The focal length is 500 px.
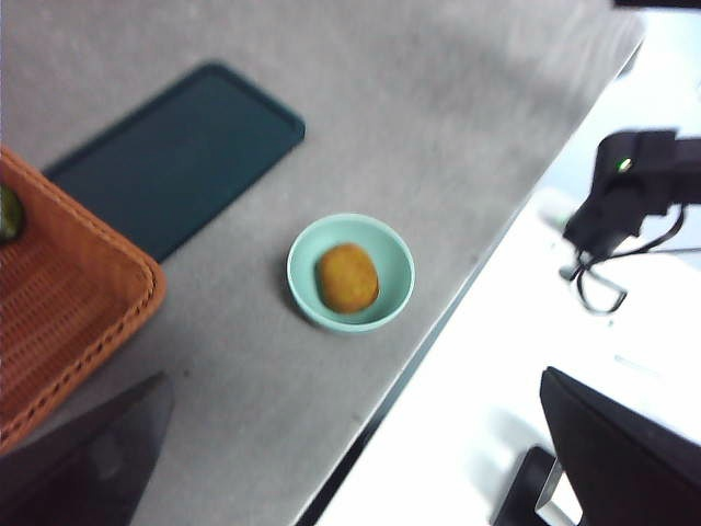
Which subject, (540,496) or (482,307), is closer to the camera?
(540,496)

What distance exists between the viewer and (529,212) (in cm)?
59.5

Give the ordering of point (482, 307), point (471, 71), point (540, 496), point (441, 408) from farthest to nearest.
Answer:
point (471, 71)
point (482, 307)
point (441, 408)
point (540, 496)

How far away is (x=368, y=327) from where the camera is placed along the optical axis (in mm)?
438

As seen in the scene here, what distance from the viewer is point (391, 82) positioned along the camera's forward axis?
0.671 m

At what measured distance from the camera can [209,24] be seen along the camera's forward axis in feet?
2.205

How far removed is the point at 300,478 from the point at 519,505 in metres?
0.184

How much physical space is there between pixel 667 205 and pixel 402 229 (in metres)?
0.256

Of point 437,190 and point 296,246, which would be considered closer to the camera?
point 296,246

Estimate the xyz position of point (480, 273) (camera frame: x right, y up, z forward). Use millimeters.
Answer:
(133, -11, 547)

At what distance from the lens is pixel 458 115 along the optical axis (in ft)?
2.166

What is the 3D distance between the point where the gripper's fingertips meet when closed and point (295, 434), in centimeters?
34.0

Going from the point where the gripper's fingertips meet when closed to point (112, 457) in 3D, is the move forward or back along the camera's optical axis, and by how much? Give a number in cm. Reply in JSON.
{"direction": "back", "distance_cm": 2.6}

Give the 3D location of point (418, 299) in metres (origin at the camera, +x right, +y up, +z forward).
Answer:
(0.063, -0.038, 0.520)

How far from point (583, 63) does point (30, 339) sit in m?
0.790

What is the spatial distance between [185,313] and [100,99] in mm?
298

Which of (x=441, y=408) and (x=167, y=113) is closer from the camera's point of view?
(x=441, y=408)

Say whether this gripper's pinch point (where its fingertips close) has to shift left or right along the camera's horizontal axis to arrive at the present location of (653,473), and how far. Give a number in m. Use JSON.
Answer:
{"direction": "right", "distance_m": 0.047}

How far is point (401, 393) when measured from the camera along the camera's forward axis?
0.468 m

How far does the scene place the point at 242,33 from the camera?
67.3 centimetres

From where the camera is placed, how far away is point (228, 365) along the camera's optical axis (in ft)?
1.498

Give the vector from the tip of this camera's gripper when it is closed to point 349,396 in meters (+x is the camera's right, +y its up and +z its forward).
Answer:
(-0.009, -0.093, 0.336)

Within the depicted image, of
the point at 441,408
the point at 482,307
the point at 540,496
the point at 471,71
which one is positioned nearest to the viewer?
the point at 540,496

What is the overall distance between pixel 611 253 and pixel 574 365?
0.468 feet

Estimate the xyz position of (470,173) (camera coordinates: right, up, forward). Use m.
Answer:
(0.138, 0.111, 0.615)

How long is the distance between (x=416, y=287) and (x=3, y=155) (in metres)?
0.411

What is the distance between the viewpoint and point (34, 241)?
47.5cm
